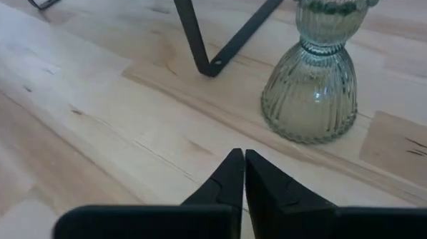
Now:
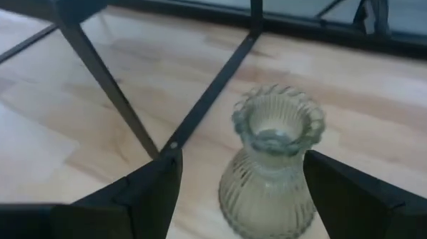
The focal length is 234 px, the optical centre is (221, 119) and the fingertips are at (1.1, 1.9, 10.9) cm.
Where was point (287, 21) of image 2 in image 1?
out of view
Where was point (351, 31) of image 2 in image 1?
out of view
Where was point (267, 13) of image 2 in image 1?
out of view
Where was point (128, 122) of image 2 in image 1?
[185, 27]
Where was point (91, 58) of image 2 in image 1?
out of view
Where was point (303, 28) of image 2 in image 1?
out of view
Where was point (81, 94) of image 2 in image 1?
[133, 23]
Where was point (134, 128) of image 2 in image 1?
[190, 33]
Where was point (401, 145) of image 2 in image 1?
out of view
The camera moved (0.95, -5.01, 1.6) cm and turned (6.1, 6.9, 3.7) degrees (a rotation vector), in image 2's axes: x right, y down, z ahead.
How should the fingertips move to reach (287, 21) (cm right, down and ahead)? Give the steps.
In image 1: out of view, so can't triangulate
Depth ≈ 28.4 cm
Right of the camera = (x - centre x) * depth / focal length = (287 - 221) * 28.4 / 234 = 8.0 cm
Down from the camera = (y - centre y) * depth / focal length = (21 - 119) * 28.4 / 234 = -11.9 cm
From the fingertips = (right, down, depth) - fingertips = (8.0, -11.9, 28.4) - (1.1, 1.9, 10.9) = (6.9, -13.8, 17.5) cm
Between the fingers? no
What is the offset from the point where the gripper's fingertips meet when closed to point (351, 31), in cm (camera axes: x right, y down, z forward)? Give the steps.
In image 1: out of view, so can't triangulate
Depth ≈ 26.0 cm
Right of the camera ≈ 14.6 cm
Down from the camera ≈ -9.9 cm
From the fingertips = (right, down, depth) - fingertips = (14.6, -9.9, 26.0) - (1.1, 1.9, 10.9) = (13.5, -11.8, 15.1) cm
Between the fingers? no
